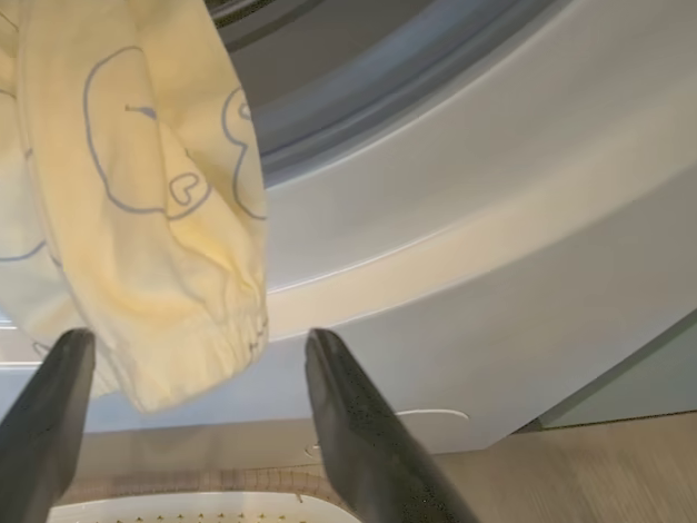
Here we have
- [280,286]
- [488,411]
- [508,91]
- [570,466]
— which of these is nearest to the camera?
[508,91]

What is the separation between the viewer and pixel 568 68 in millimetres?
181

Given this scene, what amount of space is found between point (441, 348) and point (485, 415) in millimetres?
134

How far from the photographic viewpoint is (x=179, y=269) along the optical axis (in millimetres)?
141

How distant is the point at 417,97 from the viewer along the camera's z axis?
0.173m

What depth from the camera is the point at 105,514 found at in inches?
11.07

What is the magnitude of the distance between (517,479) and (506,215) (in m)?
0.360

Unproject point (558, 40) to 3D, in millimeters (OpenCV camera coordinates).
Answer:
(58, -62, 172)

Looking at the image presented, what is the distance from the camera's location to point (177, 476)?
0.281 metres

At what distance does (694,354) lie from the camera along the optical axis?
375 millimetres

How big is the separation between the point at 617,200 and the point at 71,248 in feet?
0.598

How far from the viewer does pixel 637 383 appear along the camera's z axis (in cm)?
40.0

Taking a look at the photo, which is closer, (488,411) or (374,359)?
(374,359)

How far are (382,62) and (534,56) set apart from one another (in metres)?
0.046

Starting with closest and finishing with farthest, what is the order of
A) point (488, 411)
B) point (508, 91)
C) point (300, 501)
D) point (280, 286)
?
point (508, 91) < point (280, 286) < point (300, 501) < point (488, 411)

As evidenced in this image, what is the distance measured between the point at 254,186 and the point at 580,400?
321 millimetres

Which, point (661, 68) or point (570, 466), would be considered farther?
point (570, 466)

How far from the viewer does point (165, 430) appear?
296 mm

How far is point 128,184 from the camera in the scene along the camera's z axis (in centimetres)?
13.8

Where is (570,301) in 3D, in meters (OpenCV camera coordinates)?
(0.095, 0.018, 0.270)

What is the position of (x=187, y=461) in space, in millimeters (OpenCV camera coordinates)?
(-101, 130, 335)

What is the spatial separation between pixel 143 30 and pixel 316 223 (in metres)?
0.091

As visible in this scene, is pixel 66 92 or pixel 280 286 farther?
pixel 280 286
